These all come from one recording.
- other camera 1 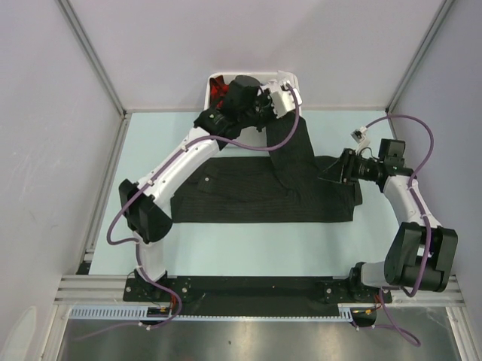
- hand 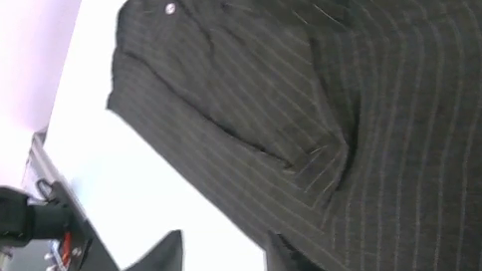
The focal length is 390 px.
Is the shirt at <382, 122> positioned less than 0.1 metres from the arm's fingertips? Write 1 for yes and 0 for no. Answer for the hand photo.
0
